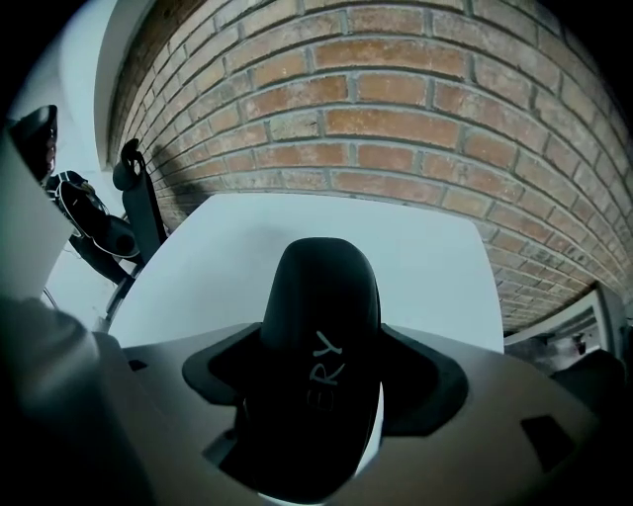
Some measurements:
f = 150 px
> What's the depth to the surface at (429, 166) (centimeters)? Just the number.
21.1
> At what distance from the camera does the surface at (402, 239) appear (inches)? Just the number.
9.7
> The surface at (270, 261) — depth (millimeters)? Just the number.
257
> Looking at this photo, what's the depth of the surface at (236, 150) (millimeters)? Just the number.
320
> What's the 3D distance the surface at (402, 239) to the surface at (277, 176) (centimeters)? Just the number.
32.3
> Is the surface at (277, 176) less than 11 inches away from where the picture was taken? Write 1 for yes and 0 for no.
0
